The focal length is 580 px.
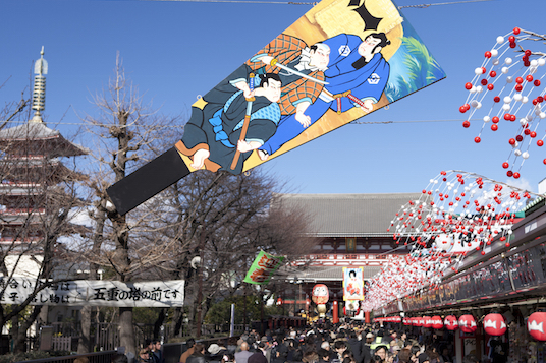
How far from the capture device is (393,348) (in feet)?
46.4

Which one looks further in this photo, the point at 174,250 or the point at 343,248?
the point at 343,248

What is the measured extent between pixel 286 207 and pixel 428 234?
2947cm

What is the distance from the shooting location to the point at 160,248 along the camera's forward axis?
52.7ft

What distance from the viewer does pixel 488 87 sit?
419cm

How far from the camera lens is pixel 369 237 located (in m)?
52.2

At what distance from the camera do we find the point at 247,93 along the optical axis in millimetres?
8909

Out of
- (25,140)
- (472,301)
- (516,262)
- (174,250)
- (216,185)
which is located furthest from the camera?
(216,185)

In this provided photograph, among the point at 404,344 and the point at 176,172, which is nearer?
the point at 176,172

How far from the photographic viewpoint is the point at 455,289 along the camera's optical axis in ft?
42.9

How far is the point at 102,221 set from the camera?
53.7ft

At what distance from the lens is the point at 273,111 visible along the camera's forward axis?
8774 millimetres

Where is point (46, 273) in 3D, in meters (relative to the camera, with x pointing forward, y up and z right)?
(13.77, -2.13, -5.27)

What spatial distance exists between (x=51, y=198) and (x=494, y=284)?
992 centimetres

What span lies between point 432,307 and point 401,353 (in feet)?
25.5

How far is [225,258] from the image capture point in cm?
2646

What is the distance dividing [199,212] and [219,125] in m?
13.9

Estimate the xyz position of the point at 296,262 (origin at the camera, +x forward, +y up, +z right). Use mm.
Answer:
(37853, -5286, 1556)

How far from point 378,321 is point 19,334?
40.0 m

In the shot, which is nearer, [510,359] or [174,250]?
[510,359]

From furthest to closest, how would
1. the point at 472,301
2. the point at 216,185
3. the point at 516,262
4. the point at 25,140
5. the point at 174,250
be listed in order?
the point at 216,185, the point at 174,250, the point at 25,140, the point at 472,301, the point at 516,262

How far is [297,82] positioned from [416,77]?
68.2 inches

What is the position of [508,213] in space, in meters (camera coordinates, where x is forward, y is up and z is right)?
(9.88, -0.54, 4.04)
